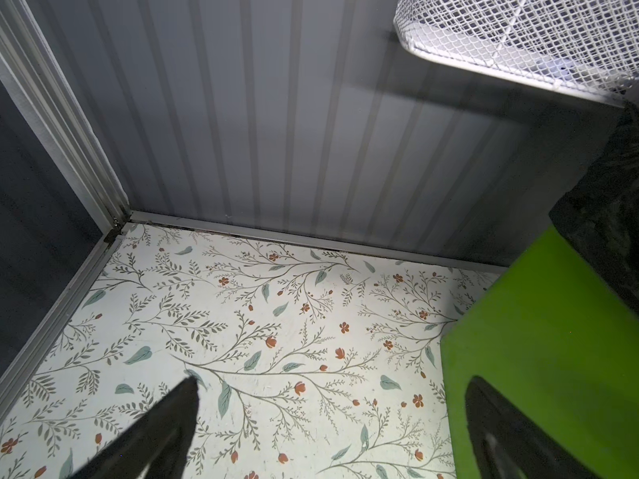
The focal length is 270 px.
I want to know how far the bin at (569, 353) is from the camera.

roughly 21.2 cm

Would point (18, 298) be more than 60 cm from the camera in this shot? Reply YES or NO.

NO

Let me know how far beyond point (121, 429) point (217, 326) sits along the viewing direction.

roughly 8.5 cm

